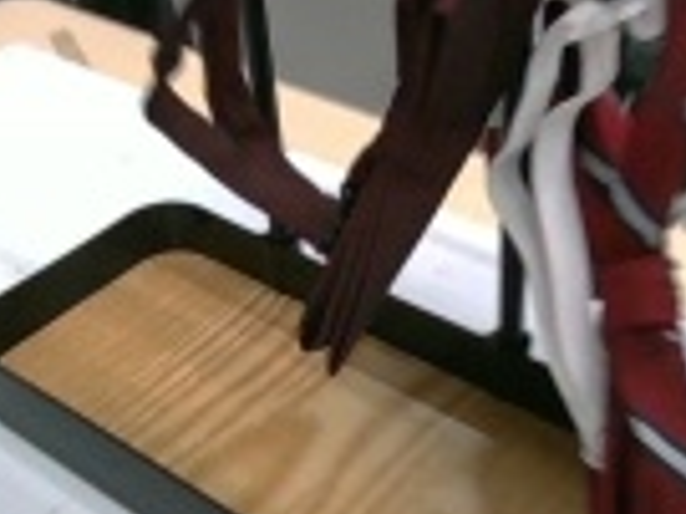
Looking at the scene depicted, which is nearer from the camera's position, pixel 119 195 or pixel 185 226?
pixel 185 226

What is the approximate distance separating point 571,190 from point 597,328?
0.098ft

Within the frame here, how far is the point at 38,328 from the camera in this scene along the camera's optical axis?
36.8 centimetres

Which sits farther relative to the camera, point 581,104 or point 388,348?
point 388,348

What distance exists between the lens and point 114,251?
1.267 ft

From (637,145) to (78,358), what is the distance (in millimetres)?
206

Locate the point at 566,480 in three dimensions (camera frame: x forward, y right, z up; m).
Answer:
(0.311, 0.063, -0.063)

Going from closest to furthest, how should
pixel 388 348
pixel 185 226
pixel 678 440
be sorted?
pixel 678 440 → pixel 388 348 → pixel 185 226

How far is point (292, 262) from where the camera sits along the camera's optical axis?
37.1 centimetres

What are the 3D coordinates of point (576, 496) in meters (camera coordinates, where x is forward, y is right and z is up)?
(0.307, 0.065, -0.067)

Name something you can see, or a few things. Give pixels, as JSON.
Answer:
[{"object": "dark red tie", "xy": [627, 246]}]

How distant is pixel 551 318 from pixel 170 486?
11.3cm

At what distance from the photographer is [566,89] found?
21.9 cm

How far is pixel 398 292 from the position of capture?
0.399 meters

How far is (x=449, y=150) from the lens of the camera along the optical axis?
0.767 ft

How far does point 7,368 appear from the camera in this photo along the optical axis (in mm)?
356

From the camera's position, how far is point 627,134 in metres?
0.222

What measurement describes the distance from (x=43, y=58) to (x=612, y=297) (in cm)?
40.7
